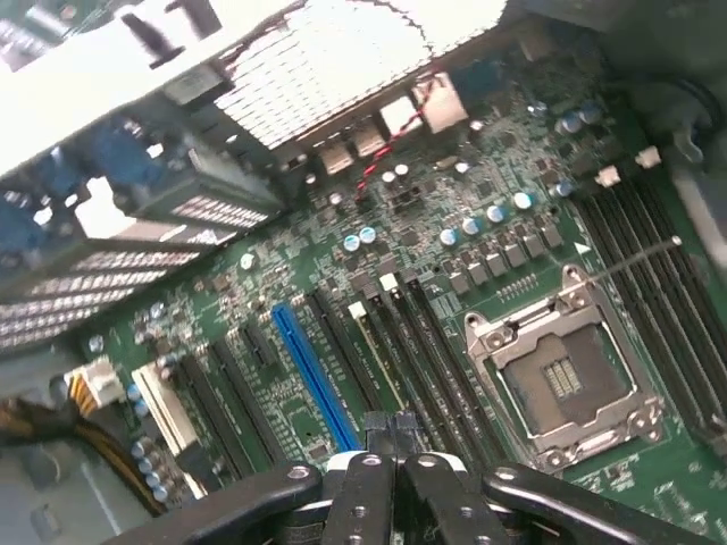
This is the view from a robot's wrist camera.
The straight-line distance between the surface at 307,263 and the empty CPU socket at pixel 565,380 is 14.9cm.
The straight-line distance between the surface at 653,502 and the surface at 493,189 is 18.6cm.
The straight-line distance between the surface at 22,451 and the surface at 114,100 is 19.3cm.
